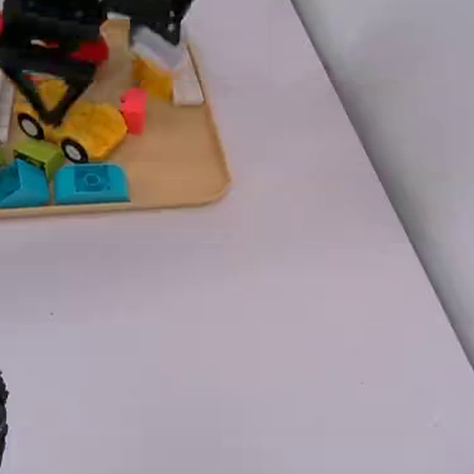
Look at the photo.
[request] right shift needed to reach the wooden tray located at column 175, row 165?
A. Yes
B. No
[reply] B.
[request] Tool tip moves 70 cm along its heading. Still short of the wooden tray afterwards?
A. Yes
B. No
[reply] B.
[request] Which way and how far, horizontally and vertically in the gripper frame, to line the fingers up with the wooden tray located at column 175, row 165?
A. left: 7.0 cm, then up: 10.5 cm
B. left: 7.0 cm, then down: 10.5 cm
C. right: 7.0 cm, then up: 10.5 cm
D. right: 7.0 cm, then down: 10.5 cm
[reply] B.
